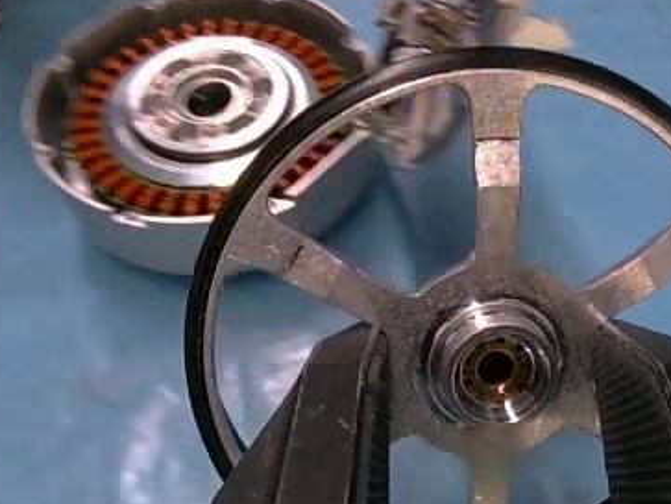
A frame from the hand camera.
> From this vantage point, how far off is the spoked rotor near [483, 360]?
The depth is 9.6 centimetres.
> The spot at pixel [300, 21] vs the spot at pixel [76, 456], which is nearer the lens?
The spot at pixel [76, 456] is in front.
> How far off is the spot at pixel [265, 228] from whoever took this picture?
It's 9.7 centimetres away.
> What's the depth to the spot at pixel [32, 281]?
It's roughly 21.3 centimetres from the lens.
> The spot at pixel [76, 456] to the spoked rotor near [483, 360], how far?
Looks like 12.4 centimetres.
> The spot at pixel [206, 144] and the spot at pixel [211, 421]: which is further from the camera?
Farther: the spot at pixel [206, 144]
